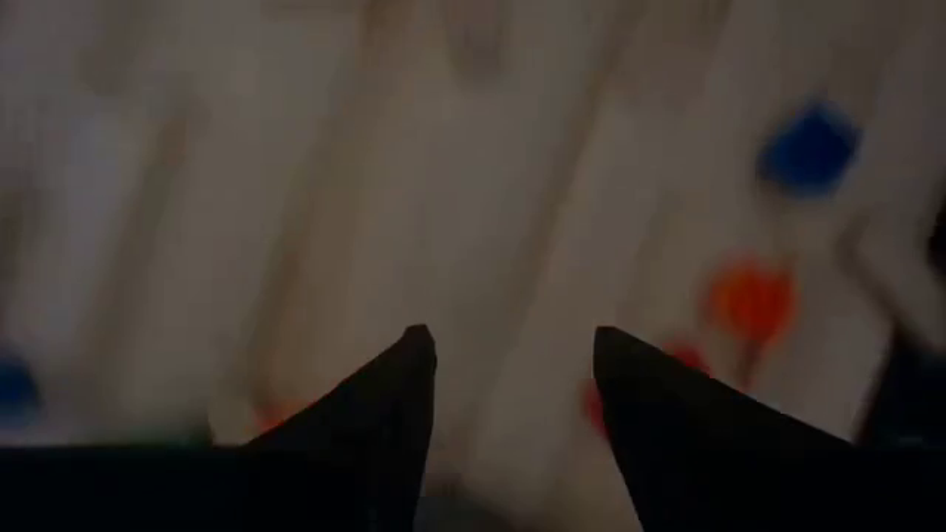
### I need to center on the small blue block at (806, 157). Shift left or right?
right

### Does the TCP fall short of the small blue block at (806, 157) after 0.27 m along its heading?
No

